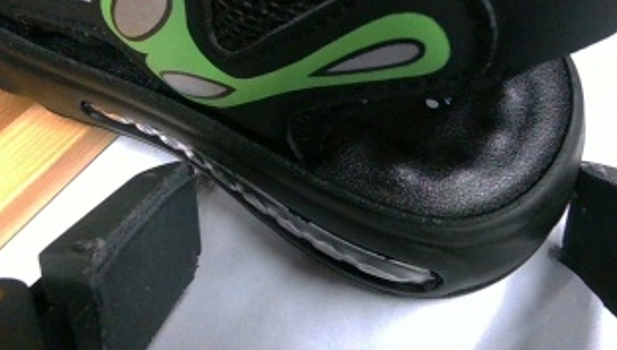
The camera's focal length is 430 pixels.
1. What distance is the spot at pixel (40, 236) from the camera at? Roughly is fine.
approx. 12 cm
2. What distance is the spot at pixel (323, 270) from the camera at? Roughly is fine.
approx. 10 cm
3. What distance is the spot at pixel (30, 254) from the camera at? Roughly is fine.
approx. 12 cm
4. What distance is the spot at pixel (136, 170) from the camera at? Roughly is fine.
approx. 12 cm
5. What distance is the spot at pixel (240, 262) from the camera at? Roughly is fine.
approx. 11 cm
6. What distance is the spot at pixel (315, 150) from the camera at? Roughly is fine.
approx. 9 cm
